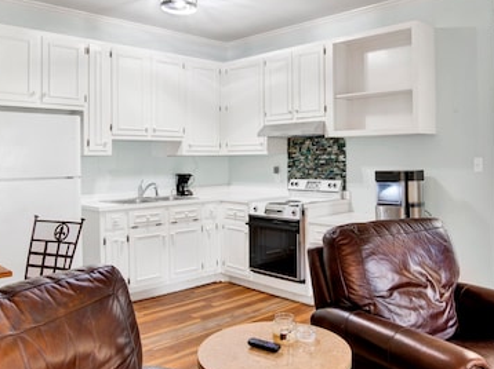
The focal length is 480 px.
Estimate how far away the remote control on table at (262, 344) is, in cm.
179.8
